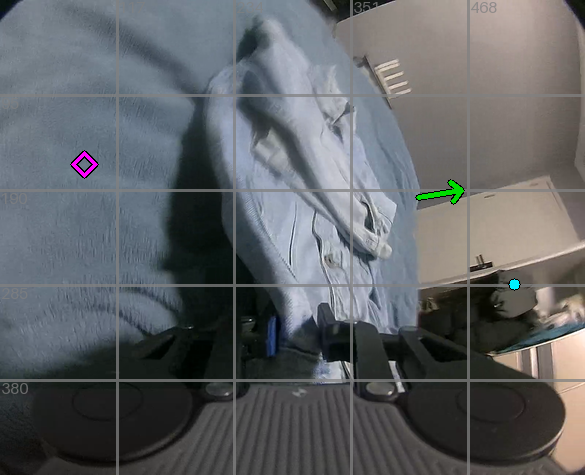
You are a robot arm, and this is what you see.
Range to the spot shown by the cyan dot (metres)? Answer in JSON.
{"answer_m": 1.38}
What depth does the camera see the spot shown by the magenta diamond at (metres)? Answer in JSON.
{"answer_m": 0.13}
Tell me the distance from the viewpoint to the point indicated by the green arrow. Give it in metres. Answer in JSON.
{"answer_m": 2.23}
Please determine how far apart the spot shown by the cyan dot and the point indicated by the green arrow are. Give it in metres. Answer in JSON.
{"answer_m": 1.18}
